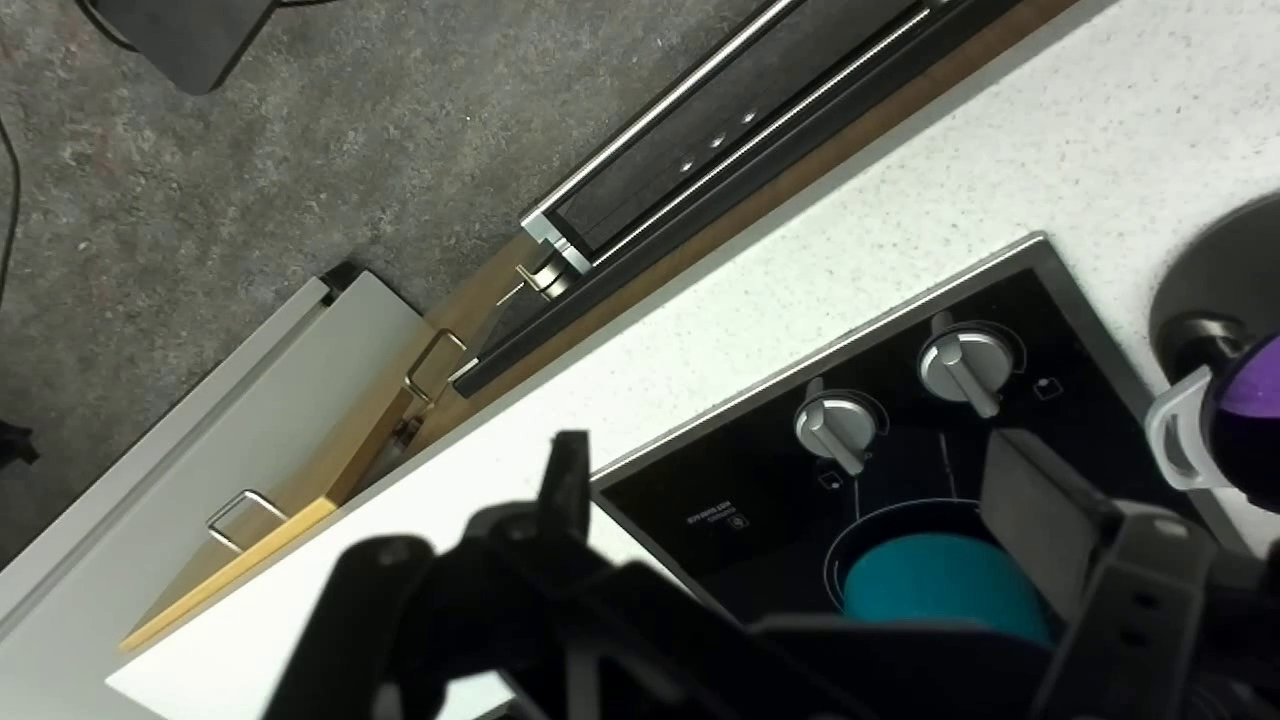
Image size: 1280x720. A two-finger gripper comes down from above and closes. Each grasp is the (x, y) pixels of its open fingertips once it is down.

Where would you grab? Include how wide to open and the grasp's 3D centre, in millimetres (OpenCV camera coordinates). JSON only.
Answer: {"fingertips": [[772, 389], [899, 460]], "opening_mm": 82, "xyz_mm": [106, 35, 404]}

